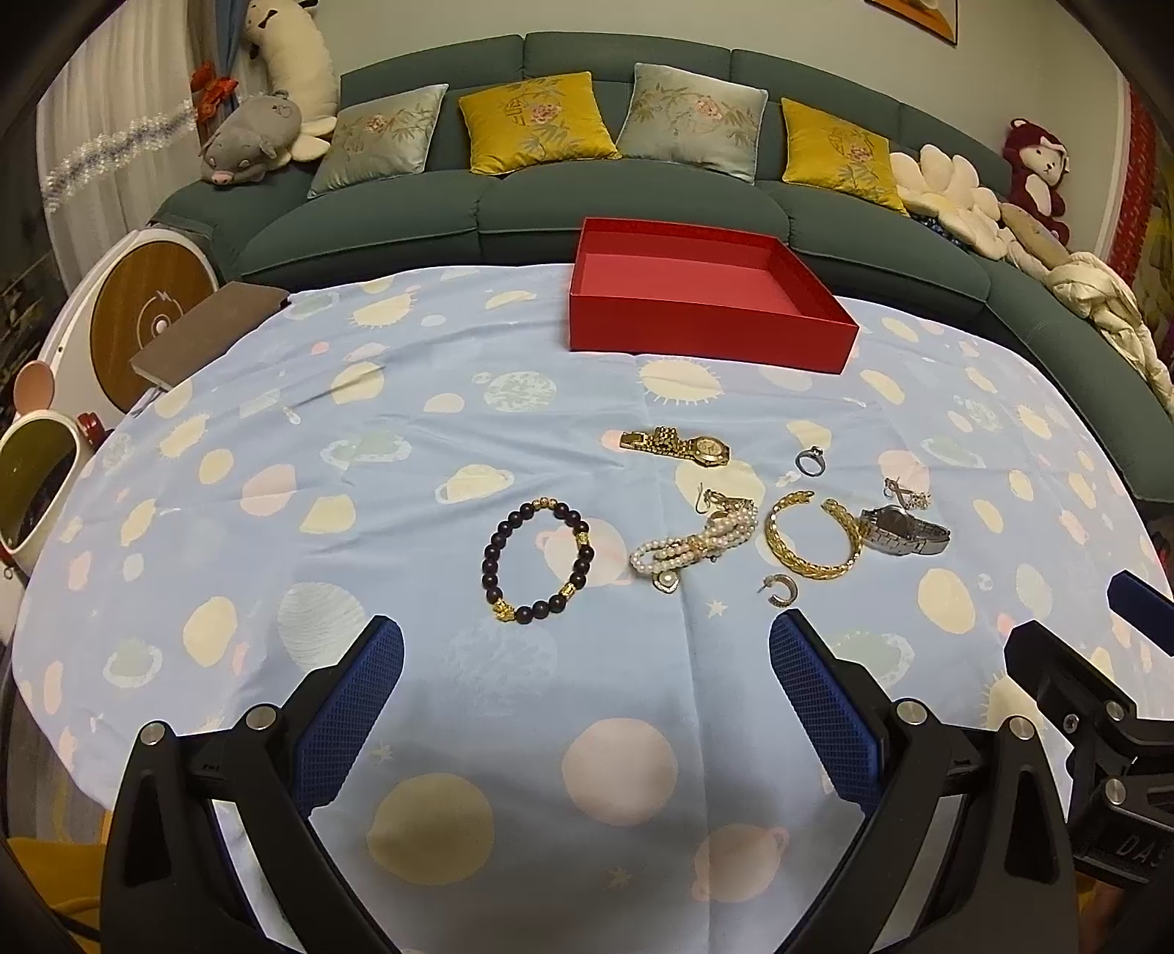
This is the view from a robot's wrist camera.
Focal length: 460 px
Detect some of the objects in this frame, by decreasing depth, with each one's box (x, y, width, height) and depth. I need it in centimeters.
- yellow pillow: [459, 72, 161, 103]; 95.5 cm
- yellow pillow: [782, 98, 126, 118]; 93.9 cm
- red box: [569, 218, 289, 156]; 43.8 cm
- gold wristwatch: [619, 426, 111, 41]; 27.6 cm
- gold bangle: [765, 490, 97, 90]; 22.2 cm
- pearl bracelet: [629, 489, 128, 104]; 22.1 cm
- silver wristwatch: [858, 505, 92, 51]; 22.1 cm
- dark beaded bracelet: [482, 497, 113, 128]; 20.7 cm

